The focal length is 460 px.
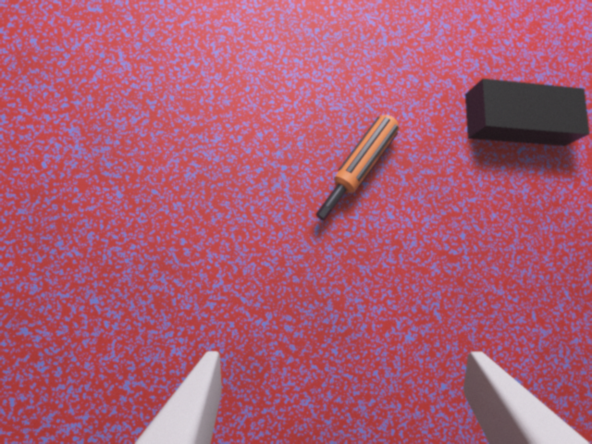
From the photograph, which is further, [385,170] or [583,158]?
[583,158]

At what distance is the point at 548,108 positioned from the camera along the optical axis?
39.4cm

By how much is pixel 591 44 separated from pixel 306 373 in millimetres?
418

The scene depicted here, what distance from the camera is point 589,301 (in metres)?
0.398

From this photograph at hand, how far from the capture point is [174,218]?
35.5 cm

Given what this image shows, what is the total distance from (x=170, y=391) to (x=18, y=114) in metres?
0.240

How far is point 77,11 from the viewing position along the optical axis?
375 millimetres

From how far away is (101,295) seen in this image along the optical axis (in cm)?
33.6

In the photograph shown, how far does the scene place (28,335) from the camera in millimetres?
323

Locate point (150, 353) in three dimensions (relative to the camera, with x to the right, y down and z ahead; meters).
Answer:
(-0.106, 0.096, 0.334)

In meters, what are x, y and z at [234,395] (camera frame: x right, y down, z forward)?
(-0.045, 0.128, 0.337)

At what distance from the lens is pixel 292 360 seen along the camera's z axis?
1.145ft

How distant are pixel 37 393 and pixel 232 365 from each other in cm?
13.5

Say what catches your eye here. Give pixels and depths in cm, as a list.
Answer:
- screwdriver (361, 161): 36.6 cm
- block (525, 113): 39.0 cm

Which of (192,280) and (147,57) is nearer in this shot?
(192,280)

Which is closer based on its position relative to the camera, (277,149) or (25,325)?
(25,325)

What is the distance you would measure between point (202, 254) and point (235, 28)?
0.198 meters

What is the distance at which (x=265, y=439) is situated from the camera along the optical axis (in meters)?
0.335
